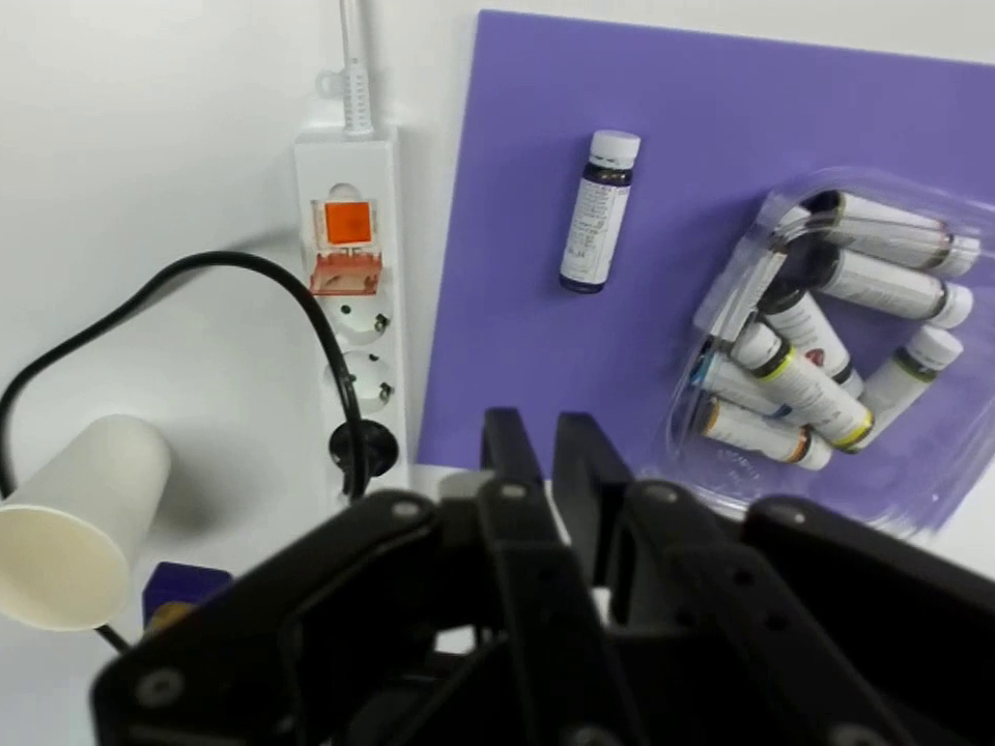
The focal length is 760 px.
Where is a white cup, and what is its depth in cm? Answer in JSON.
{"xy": [57, 542], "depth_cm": 41.8}
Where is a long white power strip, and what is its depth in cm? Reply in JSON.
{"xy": [347, 179], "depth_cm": 35.7}
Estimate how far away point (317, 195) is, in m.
0.362
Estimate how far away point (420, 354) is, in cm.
44.4
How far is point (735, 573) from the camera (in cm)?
9.9
